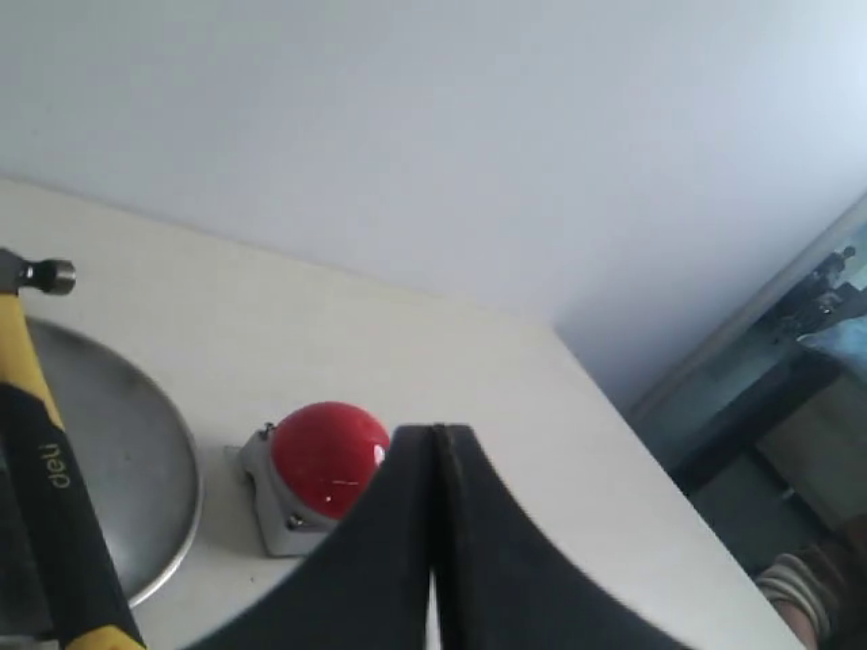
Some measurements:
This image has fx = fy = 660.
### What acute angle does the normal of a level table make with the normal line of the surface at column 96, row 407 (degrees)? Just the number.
14

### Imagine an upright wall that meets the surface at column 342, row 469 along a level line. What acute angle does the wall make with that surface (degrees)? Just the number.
46

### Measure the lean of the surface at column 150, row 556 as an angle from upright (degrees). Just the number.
63

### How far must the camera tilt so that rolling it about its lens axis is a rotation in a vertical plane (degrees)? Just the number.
24

